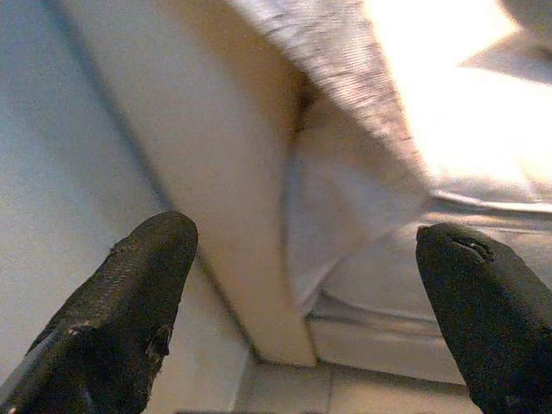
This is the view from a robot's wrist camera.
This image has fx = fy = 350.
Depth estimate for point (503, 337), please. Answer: 6.6 cm
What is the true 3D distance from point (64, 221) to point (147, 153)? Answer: 10.9 cm
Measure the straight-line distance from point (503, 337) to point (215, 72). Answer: 25.4 cm
